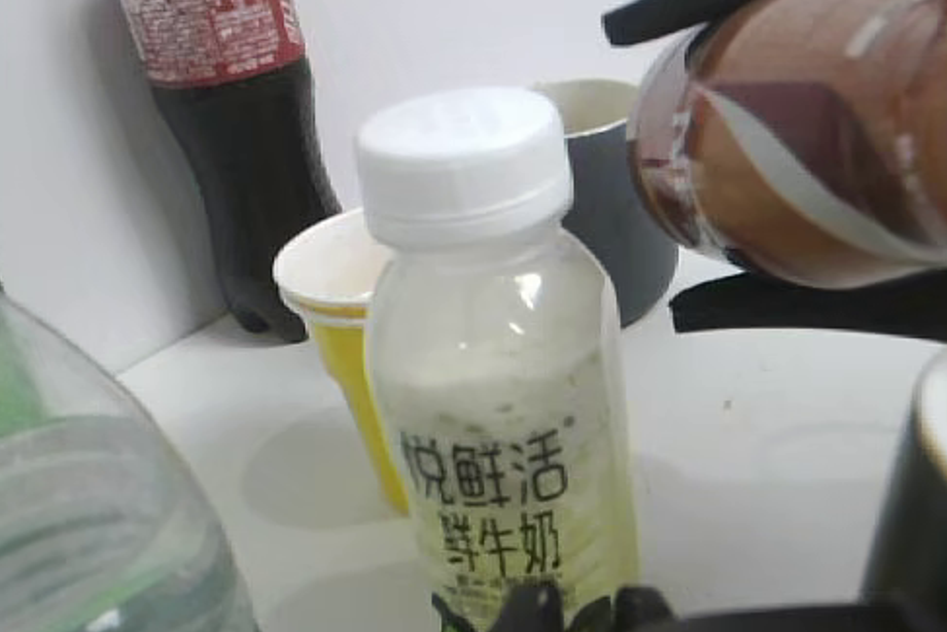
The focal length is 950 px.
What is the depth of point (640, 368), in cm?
37.1
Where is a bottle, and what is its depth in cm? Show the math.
Position in the image: (216, 28)
Opposite edges: (188, 158), (313, 117)
Span in pixels = sqrt((313 - 188)**2 + (158 - 117)**2) = 132 px
Real span ~ 5.3 cm
Depth = focal length * real span / span in pixels = 950 * 5.3 / 132 = 38.1 cm
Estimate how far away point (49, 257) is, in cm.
38.0
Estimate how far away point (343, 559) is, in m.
0.296
